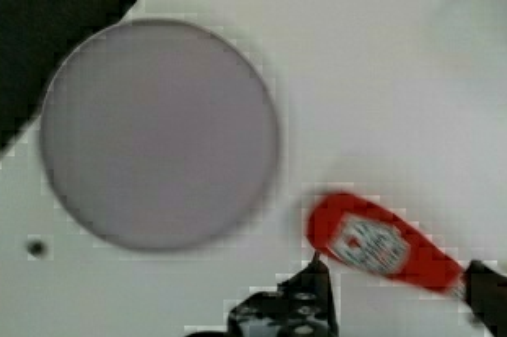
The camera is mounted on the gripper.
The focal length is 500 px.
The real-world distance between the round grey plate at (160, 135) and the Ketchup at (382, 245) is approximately 25 centimeters.
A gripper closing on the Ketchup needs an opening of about 6 centimeters.
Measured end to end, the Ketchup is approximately 16 centimeters.
